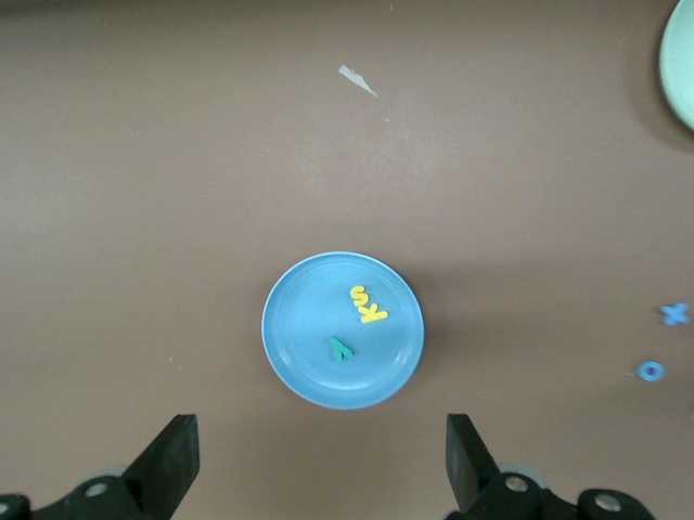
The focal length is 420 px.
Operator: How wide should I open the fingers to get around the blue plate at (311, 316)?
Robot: Roughly 196 mm.
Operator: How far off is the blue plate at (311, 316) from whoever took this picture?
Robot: Around 522 mm.
